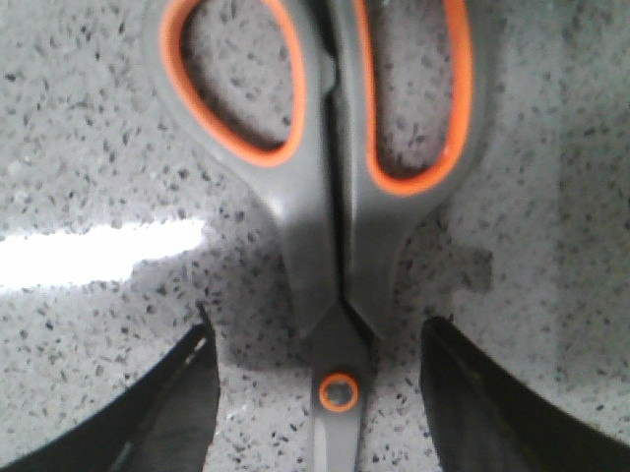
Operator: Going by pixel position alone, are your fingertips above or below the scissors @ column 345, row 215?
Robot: below
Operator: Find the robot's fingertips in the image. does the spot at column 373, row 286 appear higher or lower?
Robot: higher
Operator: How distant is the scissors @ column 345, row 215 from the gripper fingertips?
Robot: ~3.5 centimetres
